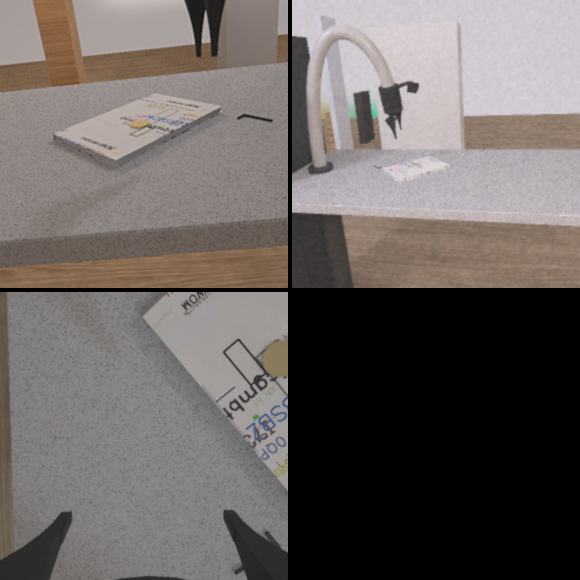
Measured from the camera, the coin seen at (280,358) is nine inches away.
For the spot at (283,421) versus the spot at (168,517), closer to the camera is the spot at (283,421).
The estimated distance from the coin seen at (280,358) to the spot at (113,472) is six inches.
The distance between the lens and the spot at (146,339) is eleven inches.
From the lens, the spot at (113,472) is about twelve inches away.
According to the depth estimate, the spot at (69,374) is eleven inches from the camera.
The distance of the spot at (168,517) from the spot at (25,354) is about seven inches.
